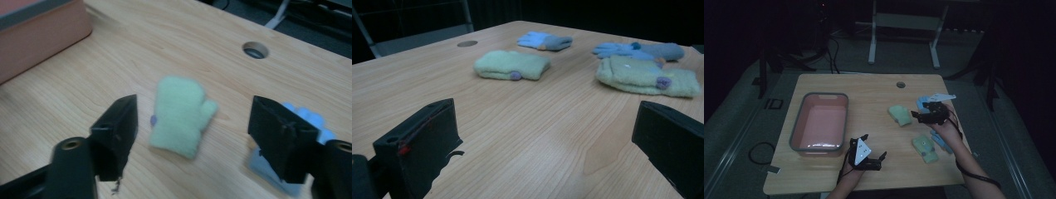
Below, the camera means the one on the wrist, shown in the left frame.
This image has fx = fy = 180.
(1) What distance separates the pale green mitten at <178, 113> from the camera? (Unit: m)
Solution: 0.234 meters
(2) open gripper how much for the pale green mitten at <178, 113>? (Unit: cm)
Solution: 7.4 centimeters
